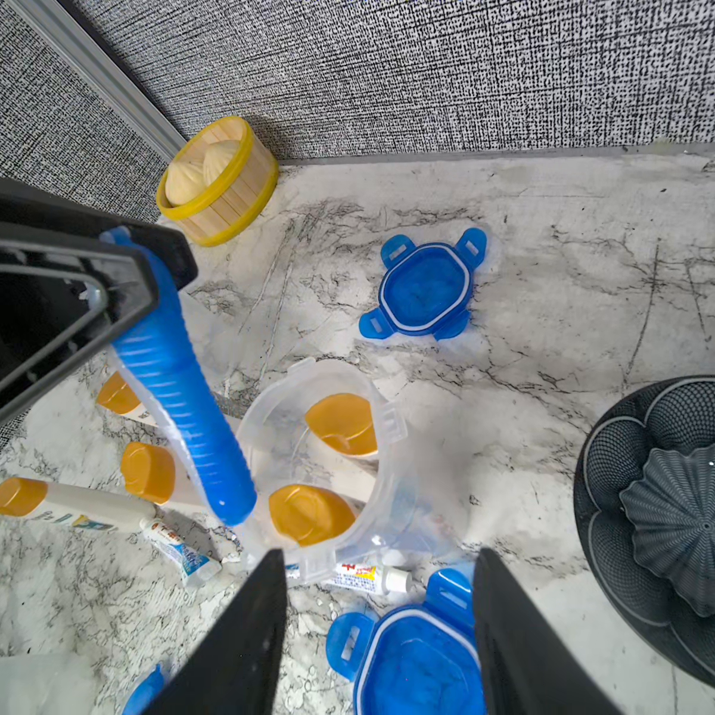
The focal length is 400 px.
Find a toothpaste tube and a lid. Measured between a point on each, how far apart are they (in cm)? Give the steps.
Toothpaste tube: at (198, 567), depth ≈ 32.3 cm
Lid: at (146, 460), depth ≈ 24.4 cm
Offset across the image ≈ 10.2 cm
Depth offset = 32.3 - 24.4 = 7.9 cm
Distance = √(offset across the image² + depth offset²) = √(10.2² + 7.9²) = 12.9 cm
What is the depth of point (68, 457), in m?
0.50
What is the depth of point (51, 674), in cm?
35.8
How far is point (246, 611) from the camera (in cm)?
7.3
